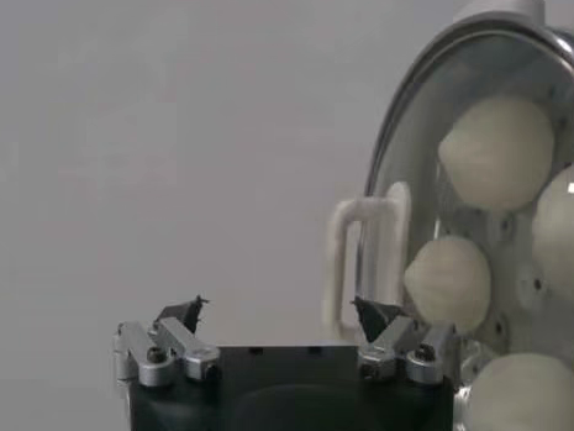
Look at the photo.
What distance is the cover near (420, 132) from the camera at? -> 32.6 cm
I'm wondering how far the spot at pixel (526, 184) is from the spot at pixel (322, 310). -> 32.4 cm
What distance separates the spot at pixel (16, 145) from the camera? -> 47.0 cm
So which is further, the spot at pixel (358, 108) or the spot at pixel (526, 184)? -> the spot at pixel (358, 108)
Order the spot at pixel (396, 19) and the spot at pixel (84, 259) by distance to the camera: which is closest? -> the spot at pixel (84, 259)
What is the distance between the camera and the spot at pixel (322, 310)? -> 53.9 cm
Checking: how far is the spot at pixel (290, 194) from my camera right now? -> 53.5 cm
